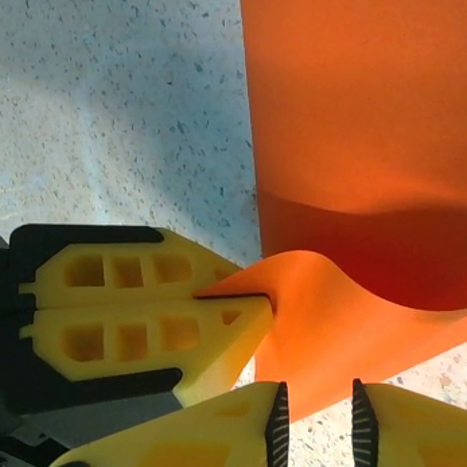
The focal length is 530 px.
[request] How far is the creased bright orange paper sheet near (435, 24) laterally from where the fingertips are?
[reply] right 0.024 m
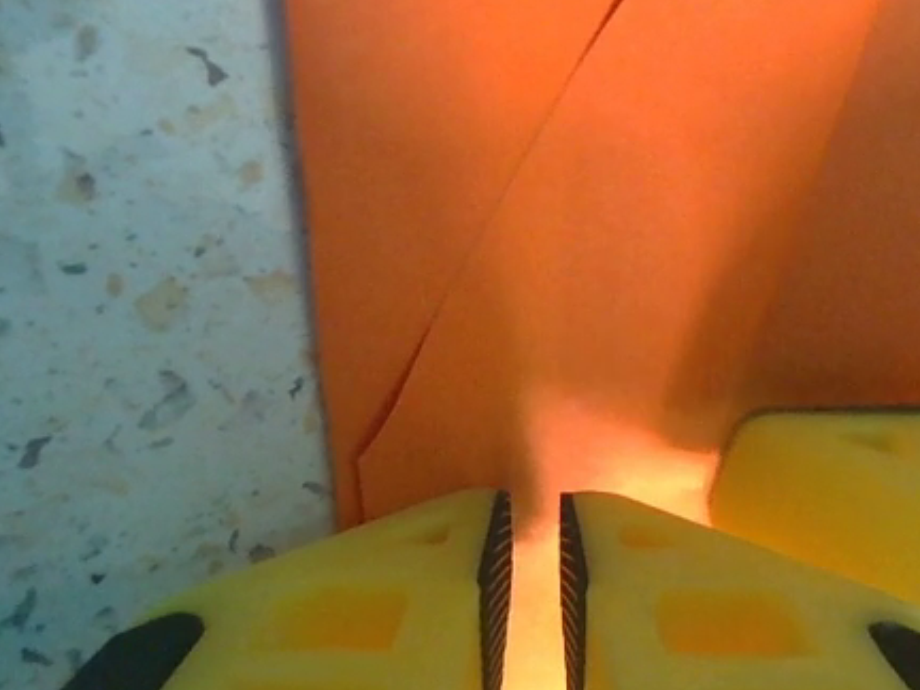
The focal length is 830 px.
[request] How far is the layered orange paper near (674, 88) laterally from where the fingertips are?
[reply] right 0.014 m
